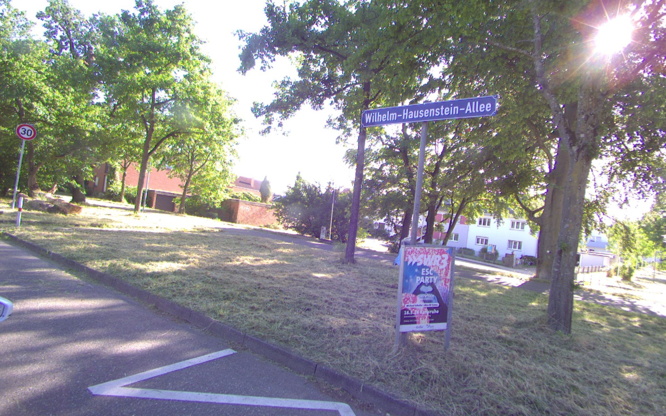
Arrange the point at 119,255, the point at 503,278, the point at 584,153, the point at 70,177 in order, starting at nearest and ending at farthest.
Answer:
the point at 584,153
the point at 119,255
the point at 503,278
the point at 70,177

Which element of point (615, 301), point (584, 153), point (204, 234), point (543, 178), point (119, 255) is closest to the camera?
point (584, 153)

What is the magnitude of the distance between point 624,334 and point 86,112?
2401cm

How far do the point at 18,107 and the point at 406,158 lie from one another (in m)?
22.1

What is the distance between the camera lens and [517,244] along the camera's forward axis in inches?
1820

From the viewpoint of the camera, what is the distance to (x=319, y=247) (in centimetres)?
1627

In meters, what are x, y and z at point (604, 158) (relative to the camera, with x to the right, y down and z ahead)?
(3.75, -0.79, 4.76)

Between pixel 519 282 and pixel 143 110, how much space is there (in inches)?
715

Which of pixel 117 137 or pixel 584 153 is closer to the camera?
pixel 584 153

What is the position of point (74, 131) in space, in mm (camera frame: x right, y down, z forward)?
(-14290, -4523, 18795)

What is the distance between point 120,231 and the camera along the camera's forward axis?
11.6 m

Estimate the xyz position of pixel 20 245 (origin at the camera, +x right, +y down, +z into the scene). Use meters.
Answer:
(-7.22, 0.62, 7.87)

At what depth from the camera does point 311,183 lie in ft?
80.2

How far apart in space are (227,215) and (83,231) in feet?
71.5

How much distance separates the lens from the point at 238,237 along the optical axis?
15.2m

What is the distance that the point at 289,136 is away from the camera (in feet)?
40.5

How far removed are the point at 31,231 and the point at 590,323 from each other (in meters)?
13.2

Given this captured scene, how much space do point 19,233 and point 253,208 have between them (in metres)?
23.9

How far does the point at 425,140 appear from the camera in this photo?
364 cm

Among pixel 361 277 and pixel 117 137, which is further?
pixel 117 137

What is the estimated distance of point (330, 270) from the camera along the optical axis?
28.5 feet

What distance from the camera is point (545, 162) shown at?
16.9 m
